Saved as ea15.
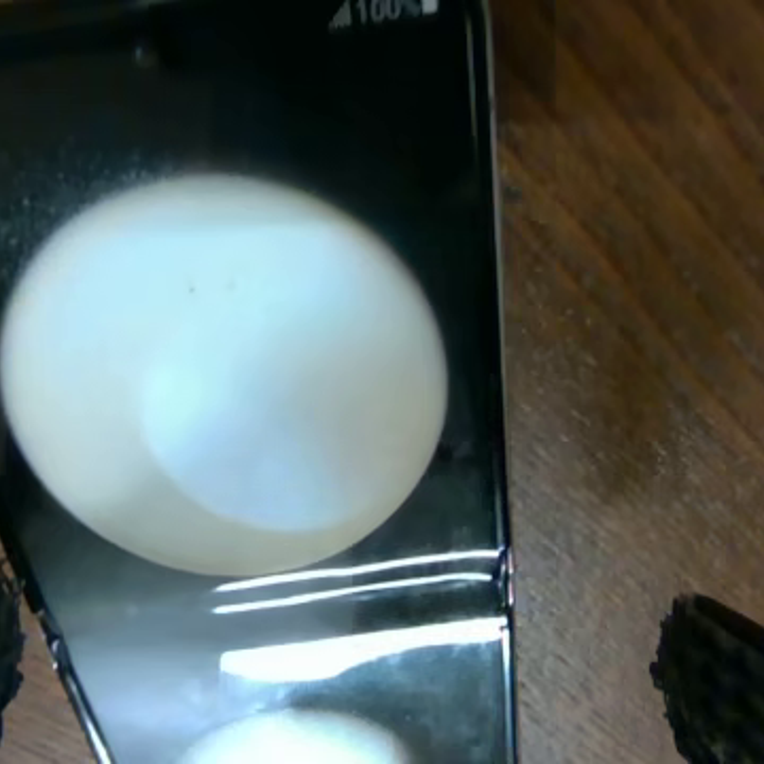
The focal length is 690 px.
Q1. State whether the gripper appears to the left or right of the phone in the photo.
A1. Right

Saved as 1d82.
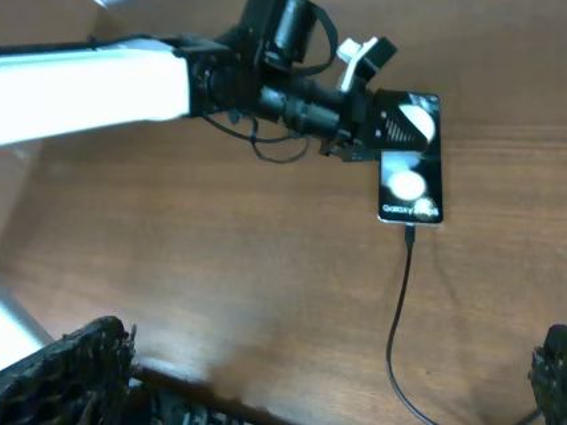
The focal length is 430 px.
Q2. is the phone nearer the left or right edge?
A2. Right

